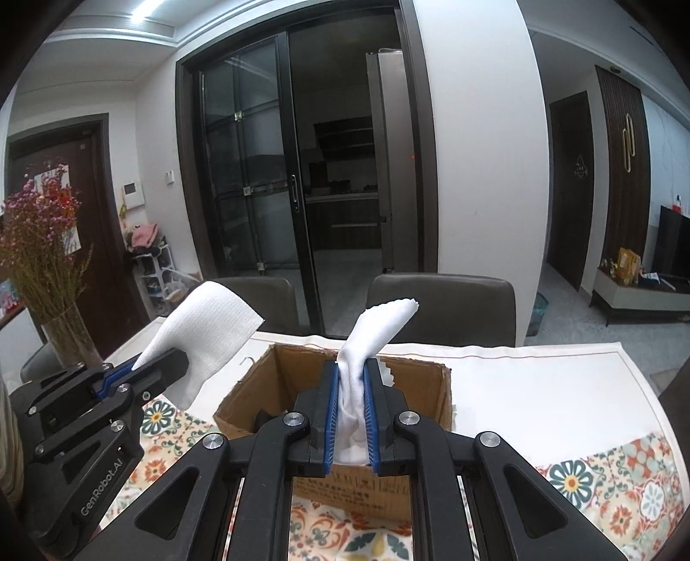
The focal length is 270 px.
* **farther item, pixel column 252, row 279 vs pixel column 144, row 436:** pixel column 252, row 279
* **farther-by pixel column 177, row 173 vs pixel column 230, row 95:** 20 cm
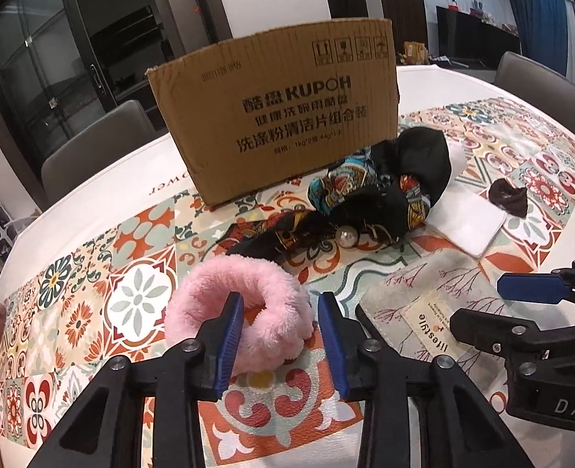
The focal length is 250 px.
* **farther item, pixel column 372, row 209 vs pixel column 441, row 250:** pixel column 372, row 209
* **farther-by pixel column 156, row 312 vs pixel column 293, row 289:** 6 cm
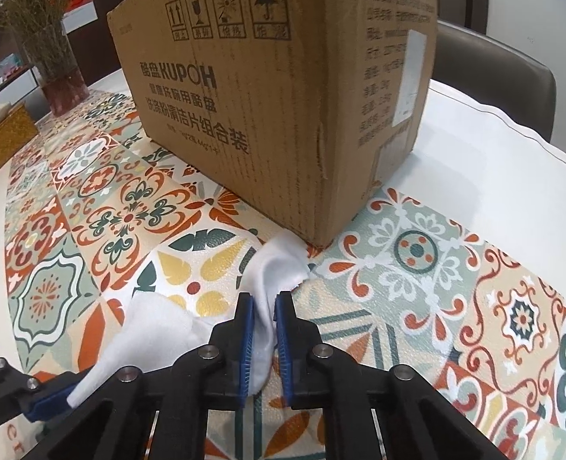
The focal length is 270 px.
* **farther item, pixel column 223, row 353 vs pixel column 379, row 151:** pixel column 379, row 151
